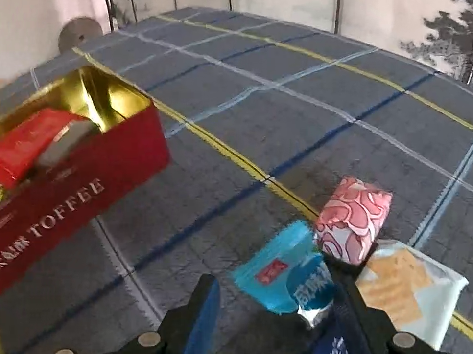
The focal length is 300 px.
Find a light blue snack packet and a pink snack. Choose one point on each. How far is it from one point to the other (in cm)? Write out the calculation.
Light blue snack packet: at (287, 275), depth ≈ 12.1 cm
Pink snack: at (353, 215), depth ≈ 15.2 cm
Gap in the image plane ≈ 4.2 cm
Depth gap = 15.2 − 12.1 = 3.1 cm
Straight-line distance = √(gap in the image plane² + depth gap²) = √(4.2² + 3.1²) = 5.2 cm
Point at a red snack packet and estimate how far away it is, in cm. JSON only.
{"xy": [18, 154], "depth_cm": 17.5}
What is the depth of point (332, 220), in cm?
15.1
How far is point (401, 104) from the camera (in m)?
0.286
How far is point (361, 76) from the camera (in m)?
0.331
